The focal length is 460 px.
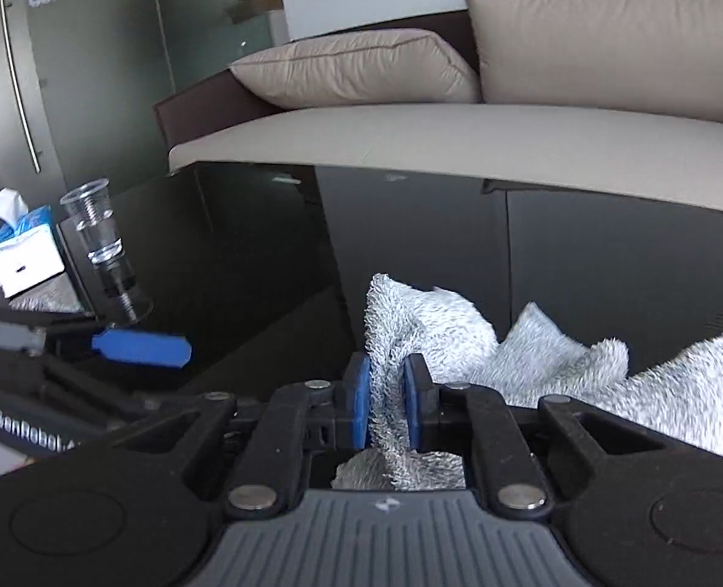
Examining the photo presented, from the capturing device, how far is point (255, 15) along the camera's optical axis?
3217 mm

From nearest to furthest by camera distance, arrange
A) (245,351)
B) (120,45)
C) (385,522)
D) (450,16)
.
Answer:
(385,522) → (245,351) → (450,16) → (120,45)

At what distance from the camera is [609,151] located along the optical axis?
2.196ft

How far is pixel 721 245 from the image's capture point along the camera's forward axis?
11.97 inches

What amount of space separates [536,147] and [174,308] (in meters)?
0.65

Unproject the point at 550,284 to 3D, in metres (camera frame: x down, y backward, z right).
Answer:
(-0.005, -0.317, 0.139)

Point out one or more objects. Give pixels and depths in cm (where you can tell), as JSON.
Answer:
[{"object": "tissue box", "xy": [21, 251], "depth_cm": 49.6}, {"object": "clear plastic cup", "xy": [97, 226]}, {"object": "black glass table", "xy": [607, 263]}, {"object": "grey terry towel", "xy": [545, 361], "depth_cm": 21.1}]

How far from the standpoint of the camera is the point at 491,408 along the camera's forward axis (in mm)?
88

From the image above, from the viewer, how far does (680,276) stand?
0.29m

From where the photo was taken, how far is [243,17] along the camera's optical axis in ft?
10.24

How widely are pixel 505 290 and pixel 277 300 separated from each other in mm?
184

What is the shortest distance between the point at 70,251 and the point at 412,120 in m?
0.83

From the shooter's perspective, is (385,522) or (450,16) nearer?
(385,522)

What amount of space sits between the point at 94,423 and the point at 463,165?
680 mm

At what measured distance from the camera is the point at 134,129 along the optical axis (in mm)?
2755

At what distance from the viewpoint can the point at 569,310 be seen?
0.29 m

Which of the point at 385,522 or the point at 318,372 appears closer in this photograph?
the point at 385,522

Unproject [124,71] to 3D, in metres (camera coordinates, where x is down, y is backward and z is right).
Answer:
(-1.469, -2.540, -1.648)
